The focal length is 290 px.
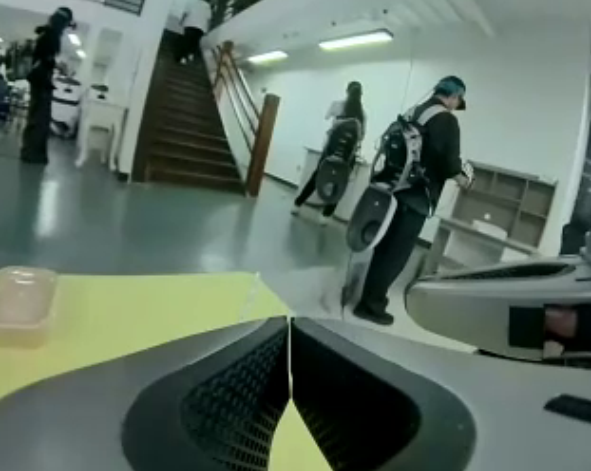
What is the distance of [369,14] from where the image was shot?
2.71m

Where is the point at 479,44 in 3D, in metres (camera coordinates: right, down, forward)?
(1.991, -1.913, 2.301)

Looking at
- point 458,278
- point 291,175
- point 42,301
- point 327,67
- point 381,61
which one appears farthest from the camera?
point 291,175

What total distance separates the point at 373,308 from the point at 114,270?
150.7 cm

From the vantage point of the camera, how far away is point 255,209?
296.0 centimetres

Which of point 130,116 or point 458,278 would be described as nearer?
point 458,278

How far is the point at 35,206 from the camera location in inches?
62.22

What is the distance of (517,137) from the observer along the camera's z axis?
221.4 centimetres

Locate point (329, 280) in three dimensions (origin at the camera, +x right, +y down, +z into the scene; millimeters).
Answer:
(227, 301, 1943)

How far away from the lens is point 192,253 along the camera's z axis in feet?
5.82

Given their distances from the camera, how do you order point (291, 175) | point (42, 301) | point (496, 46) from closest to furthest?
point (42, 301) < point (496, 46) < point (291, 175)

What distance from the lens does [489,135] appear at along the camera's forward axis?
7.932ft

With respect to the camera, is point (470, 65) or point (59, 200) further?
point (470, 65)

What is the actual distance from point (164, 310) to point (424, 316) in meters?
0.52

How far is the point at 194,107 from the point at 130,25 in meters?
3.06

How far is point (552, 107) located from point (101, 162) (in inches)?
189.01

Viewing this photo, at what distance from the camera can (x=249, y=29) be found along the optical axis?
3.59 m

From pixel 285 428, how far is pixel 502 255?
247.6 cm

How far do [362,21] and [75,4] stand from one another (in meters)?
5.61

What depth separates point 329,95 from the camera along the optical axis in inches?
154.73

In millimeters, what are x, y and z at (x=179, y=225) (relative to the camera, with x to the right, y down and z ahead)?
(-871, -60, 2088)

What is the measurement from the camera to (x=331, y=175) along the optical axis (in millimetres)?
2747

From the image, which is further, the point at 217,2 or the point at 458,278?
the point at 217,2
